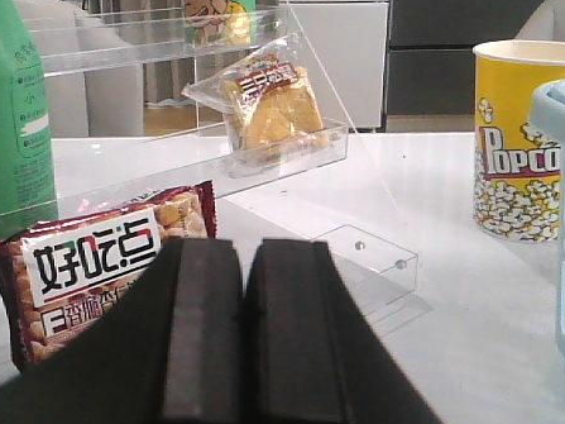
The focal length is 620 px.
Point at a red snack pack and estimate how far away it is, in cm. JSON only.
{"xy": [60, 271], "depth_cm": 33.8}
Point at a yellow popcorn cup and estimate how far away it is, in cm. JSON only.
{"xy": [517, 163], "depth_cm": 56.9}
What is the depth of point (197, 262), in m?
0.105
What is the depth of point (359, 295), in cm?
50.6
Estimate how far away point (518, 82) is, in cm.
54.4
